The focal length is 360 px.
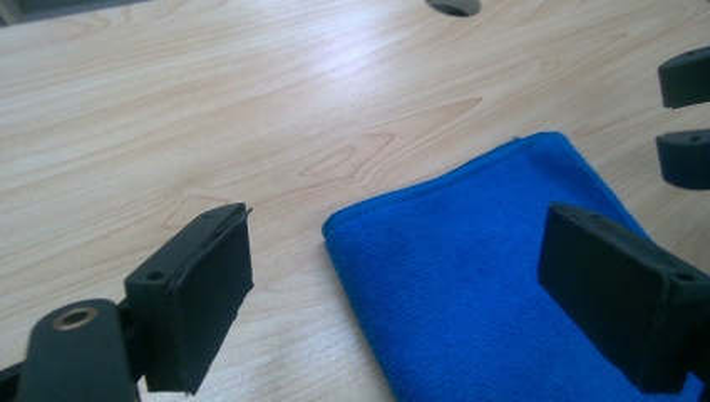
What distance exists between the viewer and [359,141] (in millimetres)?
208

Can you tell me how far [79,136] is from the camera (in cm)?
19.0

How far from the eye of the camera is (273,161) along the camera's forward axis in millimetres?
194

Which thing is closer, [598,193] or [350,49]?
[598,193]

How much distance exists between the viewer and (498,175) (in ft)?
0.62

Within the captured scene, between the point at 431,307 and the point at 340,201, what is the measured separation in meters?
0.07

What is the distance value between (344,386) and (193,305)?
0.09 meters

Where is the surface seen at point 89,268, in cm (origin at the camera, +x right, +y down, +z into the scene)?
(-11.4, 2.9, 15.4)

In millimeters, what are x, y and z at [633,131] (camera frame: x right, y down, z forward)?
(184, -46, 238)

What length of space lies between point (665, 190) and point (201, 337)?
258 millimetres

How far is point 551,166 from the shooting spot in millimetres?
192

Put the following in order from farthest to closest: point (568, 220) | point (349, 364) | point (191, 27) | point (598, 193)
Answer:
1. point (191, 27)
2. point (598, 193)
3. point (349, 364)
4. point (568, 220)

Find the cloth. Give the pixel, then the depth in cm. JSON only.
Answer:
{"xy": [468, 293], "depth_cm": 15.5}

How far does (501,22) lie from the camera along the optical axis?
0.960 feet

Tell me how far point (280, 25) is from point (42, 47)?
147mm

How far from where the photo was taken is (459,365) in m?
0.14

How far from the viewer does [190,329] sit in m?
0.07

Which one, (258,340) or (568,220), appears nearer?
(568,220)
